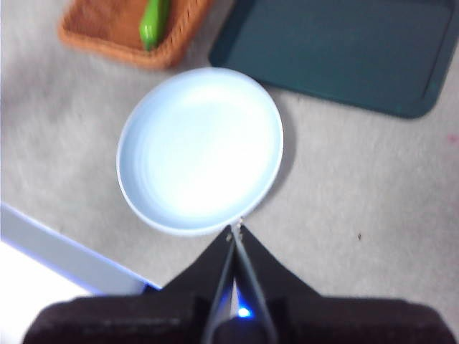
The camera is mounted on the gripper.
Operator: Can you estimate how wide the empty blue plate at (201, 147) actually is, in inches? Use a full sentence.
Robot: In reality, the empty blue plate at (201, 147) is 7.8 inches wide.
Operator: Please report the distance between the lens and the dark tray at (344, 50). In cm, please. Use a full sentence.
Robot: From where the picture was taken, the dark tray at (344, 50) is about 37.4 centimeters away.
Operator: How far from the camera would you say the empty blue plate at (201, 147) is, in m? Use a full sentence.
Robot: The z-distance from the camera to the empty blue plate at (201, 147) is 0.388 meters.
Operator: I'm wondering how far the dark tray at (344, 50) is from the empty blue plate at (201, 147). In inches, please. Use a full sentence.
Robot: From the empty blue plate at (201, 147) to the dark tray at (344, 50) it is 7.9 inches.
